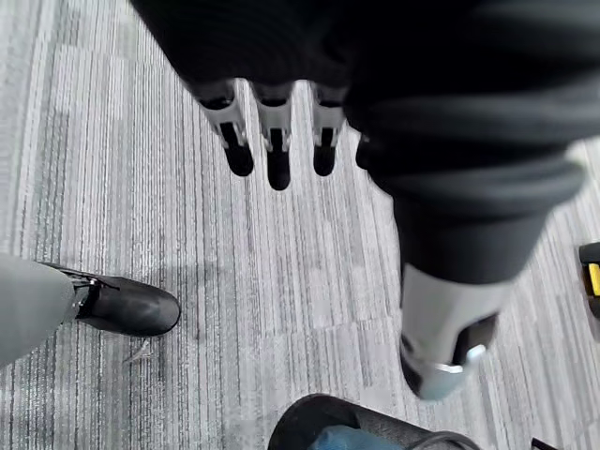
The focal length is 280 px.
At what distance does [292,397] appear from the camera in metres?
0.497

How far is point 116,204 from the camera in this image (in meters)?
0.454

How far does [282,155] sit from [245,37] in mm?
97

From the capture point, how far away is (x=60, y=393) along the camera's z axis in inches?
14.99

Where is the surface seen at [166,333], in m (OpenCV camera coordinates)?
(-0.225, 0.158, 0.446)

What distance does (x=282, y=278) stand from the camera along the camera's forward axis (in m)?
0.544

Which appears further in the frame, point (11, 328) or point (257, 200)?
point (257, 200)

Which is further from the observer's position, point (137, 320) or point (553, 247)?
point (553, 247)

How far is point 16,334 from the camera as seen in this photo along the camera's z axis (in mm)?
194

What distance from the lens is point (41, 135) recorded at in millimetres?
430

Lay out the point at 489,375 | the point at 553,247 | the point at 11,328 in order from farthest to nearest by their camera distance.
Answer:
the point at 553,247 → the point at 489,375 → the point at 11,328

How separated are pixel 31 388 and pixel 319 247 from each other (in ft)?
1.585

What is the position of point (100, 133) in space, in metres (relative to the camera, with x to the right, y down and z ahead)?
(-0.345, -0.165, 0.468)

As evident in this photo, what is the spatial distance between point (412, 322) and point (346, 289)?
545 mm

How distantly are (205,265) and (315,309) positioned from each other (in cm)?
22.5

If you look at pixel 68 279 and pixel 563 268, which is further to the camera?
pixel 563 268

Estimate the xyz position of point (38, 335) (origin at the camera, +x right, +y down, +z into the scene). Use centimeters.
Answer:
(-21.7, 8.2, 22.5)

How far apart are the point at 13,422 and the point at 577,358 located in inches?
61.61

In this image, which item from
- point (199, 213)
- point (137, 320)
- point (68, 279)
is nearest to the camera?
point (68, 279)

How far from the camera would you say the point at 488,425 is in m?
0.701

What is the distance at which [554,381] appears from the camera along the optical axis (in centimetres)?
92.4

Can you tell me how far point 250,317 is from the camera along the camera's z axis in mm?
503

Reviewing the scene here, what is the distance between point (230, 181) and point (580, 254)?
153.4 cm
